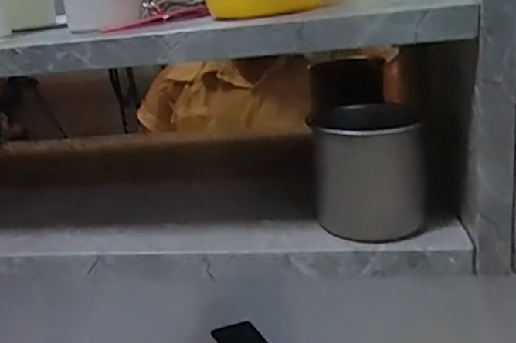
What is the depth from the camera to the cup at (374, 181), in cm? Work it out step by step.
Edges: (367, 103), (366, 242)
Physical size across the view ≈ 8.6 cm
Size in the image = √((367 − 366)² + (242 − 103)²) = 139 px
Focal length ≈ 580 px
Distance from the camera = focal length × physical size / size in the image = 580 × 8.6 / 139 = 35.9 cm
